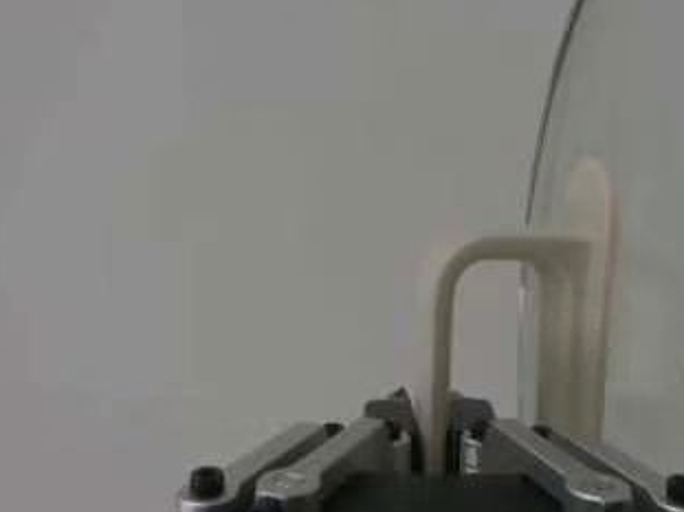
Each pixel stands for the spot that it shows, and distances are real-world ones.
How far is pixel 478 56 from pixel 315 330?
22.8cm

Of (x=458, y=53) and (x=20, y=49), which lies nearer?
(x=458, y=53)

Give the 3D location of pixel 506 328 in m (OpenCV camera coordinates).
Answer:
(0.118, 0.051, 0.511)

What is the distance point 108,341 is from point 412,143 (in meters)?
0.269

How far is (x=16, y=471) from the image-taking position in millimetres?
578

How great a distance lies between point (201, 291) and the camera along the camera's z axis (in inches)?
21.36

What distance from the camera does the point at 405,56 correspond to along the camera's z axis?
0.505 metres

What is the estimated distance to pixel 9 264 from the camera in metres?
0.560

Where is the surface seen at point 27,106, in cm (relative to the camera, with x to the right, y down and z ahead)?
(-22.9, -11.0, 54.2)

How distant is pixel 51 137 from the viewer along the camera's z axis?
0.543 meters

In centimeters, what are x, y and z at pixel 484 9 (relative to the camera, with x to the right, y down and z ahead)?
(10.0, -17.2, 49.3)

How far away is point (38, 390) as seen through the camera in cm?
56.9

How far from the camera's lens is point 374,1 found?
50.3cm

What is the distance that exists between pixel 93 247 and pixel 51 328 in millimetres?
71

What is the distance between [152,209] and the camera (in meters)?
0.542

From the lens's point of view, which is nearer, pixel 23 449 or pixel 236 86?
pixel 236 86

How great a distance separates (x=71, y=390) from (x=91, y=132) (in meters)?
0.194

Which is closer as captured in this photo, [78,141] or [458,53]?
[458,53]

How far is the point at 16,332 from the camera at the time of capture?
566 millimetres

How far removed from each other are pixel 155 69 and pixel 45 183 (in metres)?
0.119

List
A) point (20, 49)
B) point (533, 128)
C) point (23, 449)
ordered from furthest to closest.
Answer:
point (23, 449) > point (20, 49) > point (533, 128)

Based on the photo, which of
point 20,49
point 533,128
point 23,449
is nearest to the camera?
point 533,128

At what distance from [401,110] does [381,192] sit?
0.059 metres
